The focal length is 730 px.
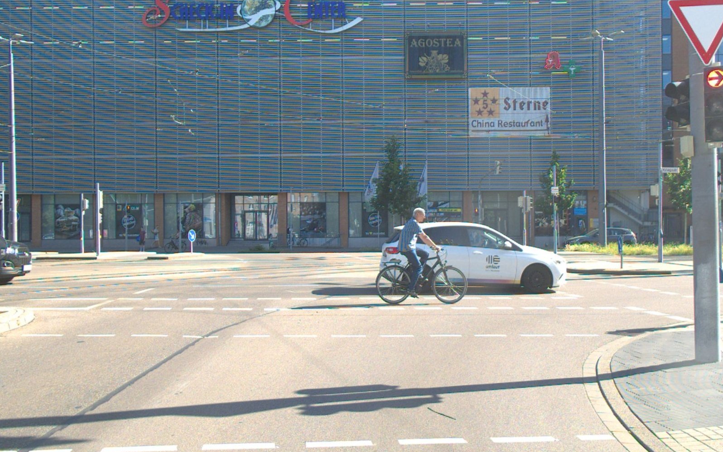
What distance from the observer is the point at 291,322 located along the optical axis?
1161 centimetres

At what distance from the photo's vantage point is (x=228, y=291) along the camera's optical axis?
1644cm

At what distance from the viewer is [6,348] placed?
29.4ft

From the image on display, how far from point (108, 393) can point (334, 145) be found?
56959 millimetres

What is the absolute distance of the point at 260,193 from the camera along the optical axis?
217 feet

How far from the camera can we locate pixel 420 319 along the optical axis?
12.0 metres

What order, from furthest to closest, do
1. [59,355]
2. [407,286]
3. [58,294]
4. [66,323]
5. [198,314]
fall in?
[58,294]
[407,286]
[198,314]
[66,323]
[59,355]

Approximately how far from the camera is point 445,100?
62.6 metres

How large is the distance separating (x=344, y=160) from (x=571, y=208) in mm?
20030

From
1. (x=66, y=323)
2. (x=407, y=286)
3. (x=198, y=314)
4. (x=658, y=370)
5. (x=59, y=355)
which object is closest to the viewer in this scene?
(x=658, y=370)

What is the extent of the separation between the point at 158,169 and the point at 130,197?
11.8ft

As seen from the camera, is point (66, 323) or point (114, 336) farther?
point (66, 323)

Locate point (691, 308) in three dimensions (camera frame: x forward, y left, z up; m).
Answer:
(13.57, -6.21, -1.48)

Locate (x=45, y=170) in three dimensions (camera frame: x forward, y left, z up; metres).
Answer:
(64.39, 27.36, 4.54)

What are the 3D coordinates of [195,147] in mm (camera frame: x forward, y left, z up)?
(63612, 14334, 6470)

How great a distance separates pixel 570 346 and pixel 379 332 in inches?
107

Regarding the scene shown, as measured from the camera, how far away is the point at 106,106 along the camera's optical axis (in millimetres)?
63969

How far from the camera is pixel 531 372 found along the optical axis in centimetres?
784

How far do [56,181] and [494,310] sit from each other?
59.0 metres

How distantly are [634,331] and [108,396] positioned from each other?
25.5 ft

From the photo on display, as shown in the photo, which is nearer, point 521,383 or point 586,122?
point 521,383

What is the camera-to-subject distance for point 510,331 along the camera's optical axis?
10.9 meters

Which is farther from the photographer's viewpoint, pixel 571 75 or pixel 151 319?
pixel 571 75
